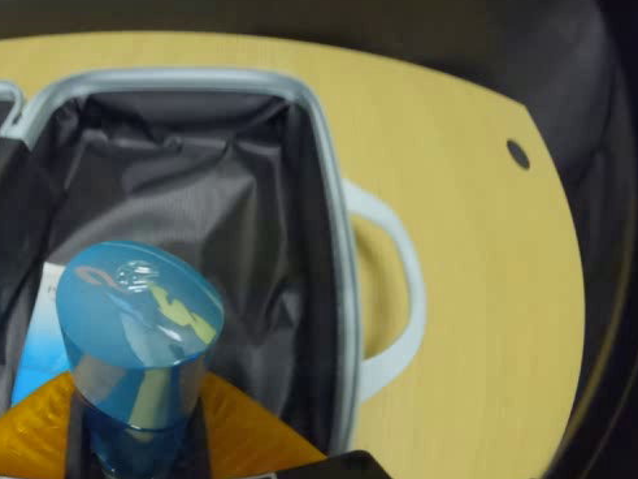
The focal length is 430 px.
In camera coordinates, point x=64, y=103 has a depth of 31 cm.
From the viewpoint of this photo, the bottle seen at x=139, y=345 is 8 cm away.
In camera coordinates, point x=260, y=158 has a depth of 37 cm.
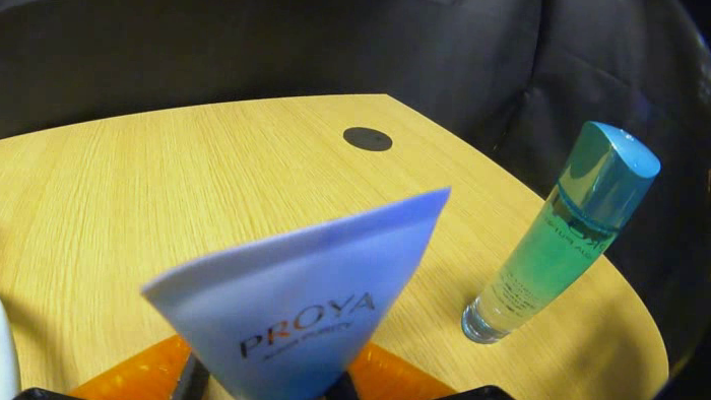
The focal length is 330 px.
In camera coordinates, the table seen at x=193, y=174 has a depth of 23 cm.
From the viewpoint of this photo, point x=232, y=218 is 21 cm away.
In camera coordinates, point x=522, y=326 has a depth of 19 cm.
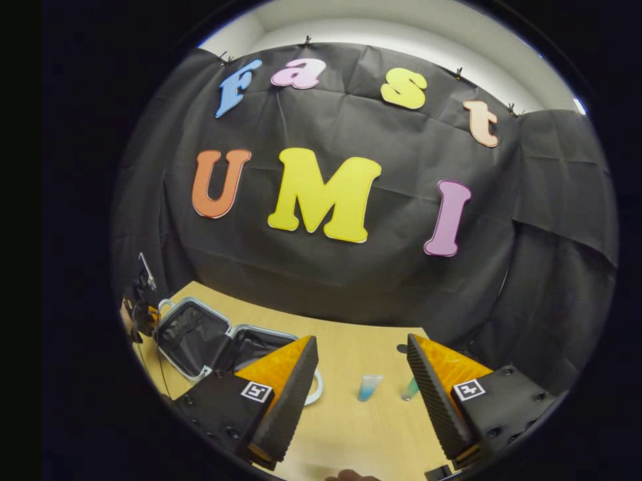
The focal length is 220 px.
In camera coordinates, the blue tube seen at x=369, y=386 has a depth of 41 cm.
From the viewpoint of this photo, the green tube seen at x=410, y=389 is 41 cm away.
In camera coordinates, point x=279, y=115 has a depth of 75 cm.
